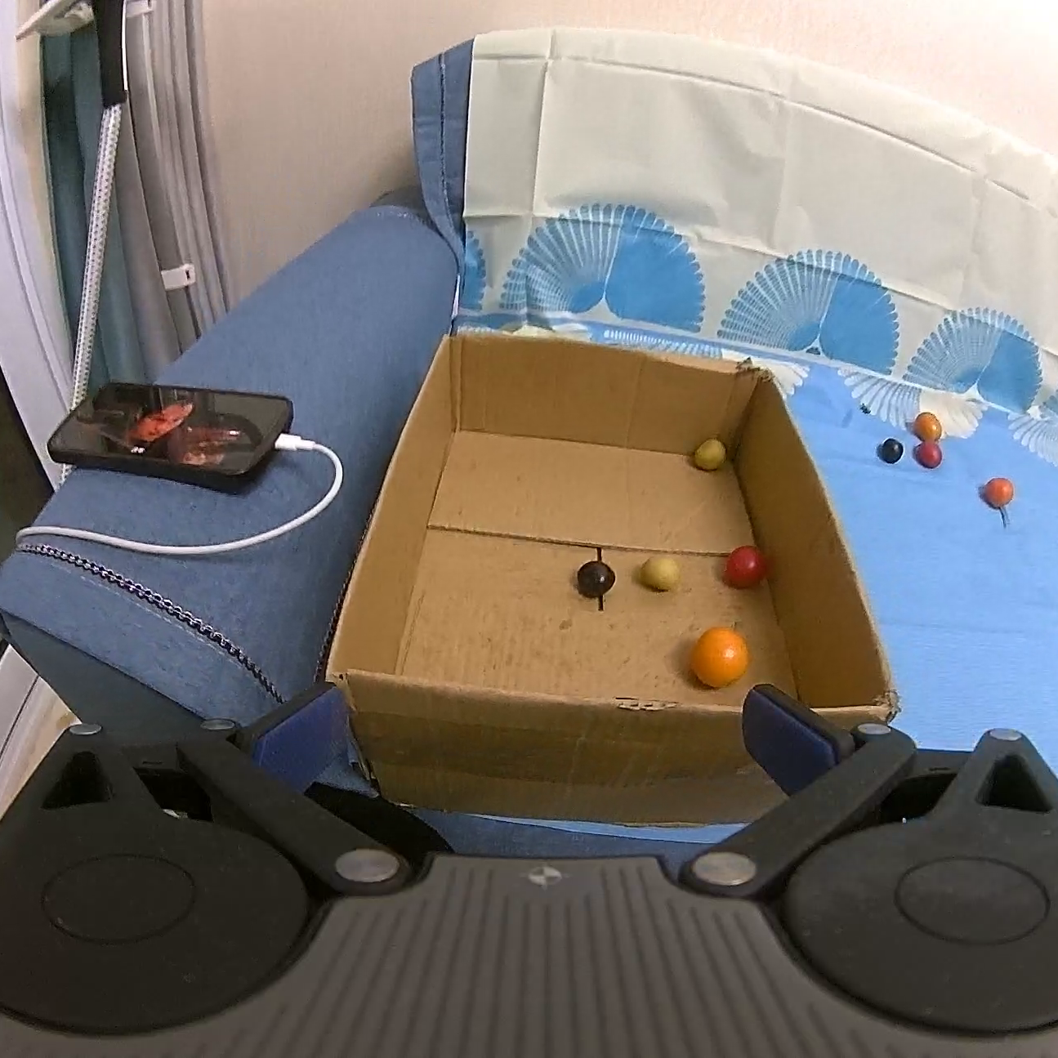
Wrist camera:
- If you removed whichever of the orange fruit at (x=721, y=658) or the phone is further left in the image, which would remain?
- the orange fruit
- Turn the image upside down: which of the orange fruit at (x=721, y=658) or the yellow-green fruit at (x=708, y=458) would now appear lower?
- the yellow-green fruit
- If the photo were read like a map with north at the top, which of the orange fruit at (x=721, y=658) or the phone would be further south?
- the orange fruit
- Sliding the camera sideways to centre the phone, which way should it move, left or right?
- left
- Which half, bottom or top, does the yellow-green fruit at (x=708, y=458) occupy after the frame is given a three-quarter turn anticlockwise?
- bottom
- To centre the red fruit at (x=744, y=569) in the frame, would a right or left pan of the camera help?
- right
